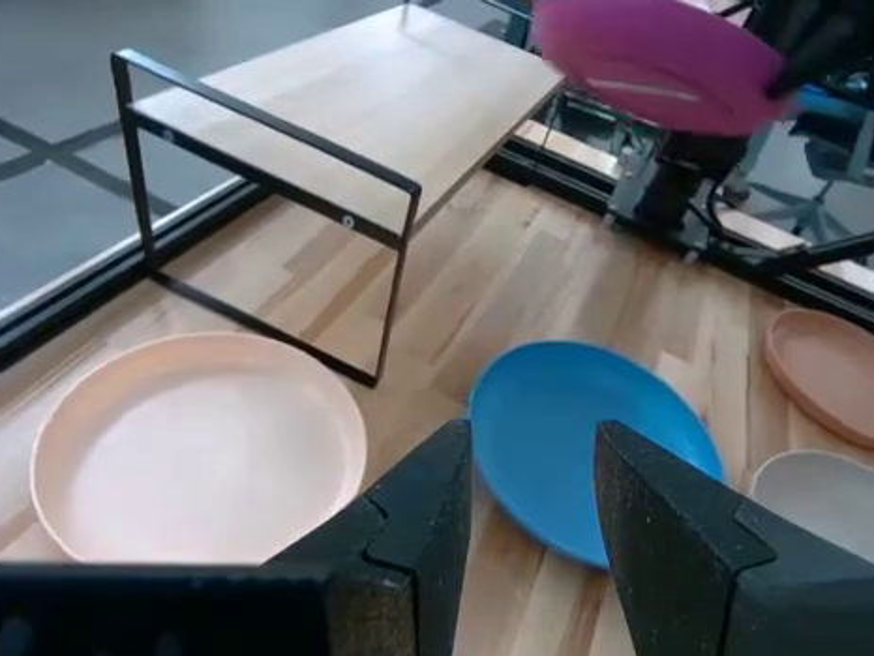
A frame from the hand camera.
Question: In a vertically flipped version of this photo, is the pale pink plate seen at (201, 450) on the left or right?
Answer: Left

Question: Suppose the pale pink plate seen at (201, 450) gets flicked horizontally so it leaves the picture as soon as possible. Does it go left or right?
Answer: Left

